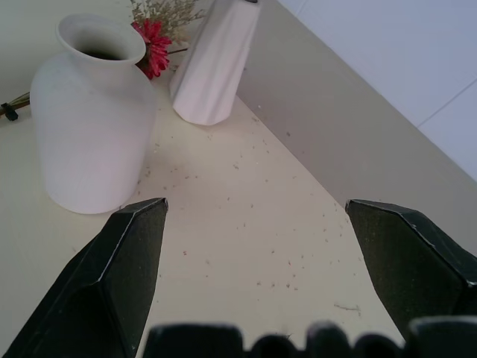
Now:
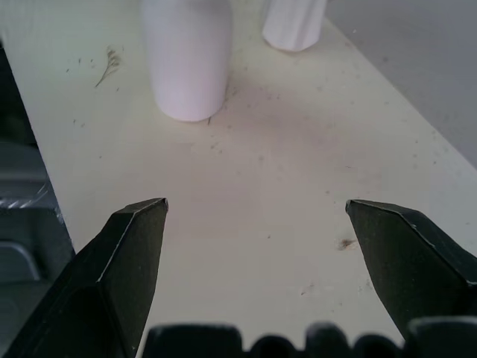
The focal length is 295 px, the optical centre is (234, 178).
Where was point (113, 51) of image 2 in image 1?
out of view
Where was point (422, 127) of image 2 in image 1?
[327, 199]
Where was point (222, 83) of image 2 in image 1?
[138, 169]
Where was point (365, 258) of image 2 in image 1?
on the gripper
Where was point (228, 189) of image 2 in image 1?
hidden
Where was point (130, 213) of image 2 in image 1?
on the gripper
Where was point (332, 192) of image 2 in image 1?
[262, 281]
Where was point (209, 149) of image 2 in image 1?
hidden
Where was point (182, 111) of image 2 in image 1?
[86, 203]
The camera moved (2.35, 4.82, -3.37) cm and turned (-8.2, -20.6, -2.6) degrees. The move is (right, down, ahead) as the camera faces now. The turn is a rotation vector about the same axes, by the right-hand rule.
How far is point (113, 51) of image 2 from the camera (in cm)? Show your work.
In image 1: out of view, so can't triangulate
Estimated depth ≈ 34.0 cm
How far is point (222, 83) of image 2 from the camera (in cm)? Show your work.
In image 1: (138, 169)
Lens distortion: small
Corrected for the turn = (138, 169) rotated by (8.2, 20.6, 2.6) degrees = (248, 125)
Parallax in y = 125 − 83 = 42 px
Pixels from centre = 125 − 178 = -53 px
Depth = (focal length × move down − pixels from centre × move ahead) / parallax = (295 × 4.82 − (-53) × (-3.37)) / 42 = (1421.9 − 178.61) / 42 = 1243.29 / 42 = 29.6 cm
